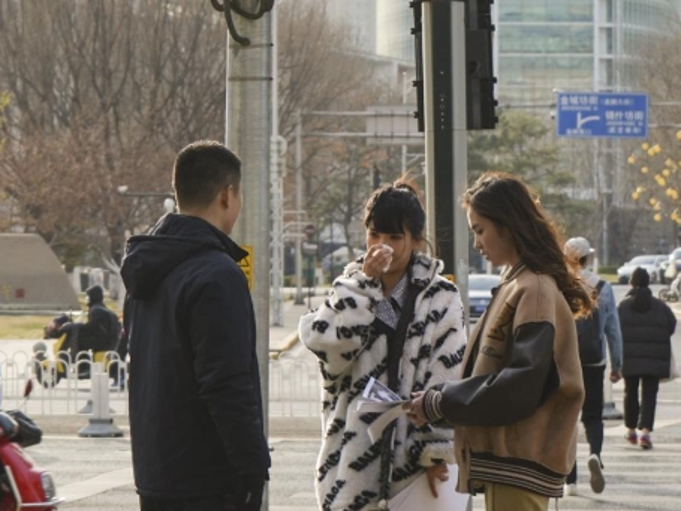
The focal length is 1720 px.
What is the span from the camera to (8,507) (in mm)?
7653

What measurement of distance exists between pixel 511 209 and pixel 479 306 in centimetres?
3801

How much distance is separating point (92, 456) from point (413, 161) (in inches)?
2468

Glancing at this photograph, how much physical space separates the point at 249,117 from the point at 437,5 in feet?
4.77

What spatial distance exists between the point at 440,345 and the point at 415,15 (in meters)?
4.12

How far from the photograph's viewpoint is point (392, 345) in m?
5.97

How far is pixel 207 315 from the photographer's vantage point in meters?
5.05

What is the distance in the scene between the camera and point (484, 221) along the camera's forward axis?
5.49m

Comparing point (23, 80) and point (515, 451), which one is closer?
point (515, 451)

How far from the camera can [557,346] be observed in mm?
5279

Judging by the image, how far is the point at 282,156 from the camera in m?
44.7

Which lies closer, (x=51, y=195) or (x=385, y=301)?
(x=385, y=301)

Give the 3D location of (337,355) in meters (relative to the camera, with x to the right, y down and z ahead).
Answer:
(-0.01, 0.35, 5.96)

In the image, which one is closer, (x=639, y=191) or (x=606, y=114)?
(x=606, y=114)

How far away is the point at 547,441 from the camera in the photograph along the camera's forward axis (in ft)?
17.4

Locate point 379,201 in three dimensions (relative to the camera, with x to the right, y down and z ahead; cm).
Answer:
(14, -19, 611)

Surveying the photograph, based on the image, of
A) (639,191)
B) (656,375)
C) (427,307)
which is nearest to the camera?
(427,307)

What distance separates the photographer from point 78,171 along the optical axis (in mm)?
53857

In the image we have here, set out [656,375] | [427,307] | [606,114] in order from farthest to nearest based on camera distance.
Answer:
1. [606,114]
2. [656,375]
3. [427,307]

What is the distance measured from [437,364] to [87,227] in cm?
5149

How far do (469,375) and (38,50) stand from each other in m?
50.3

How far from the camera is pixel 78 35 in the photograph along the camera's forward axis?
178 feet

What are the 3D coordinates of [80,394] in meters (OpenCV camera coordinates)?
(-3.42, 1.83, 22.52)
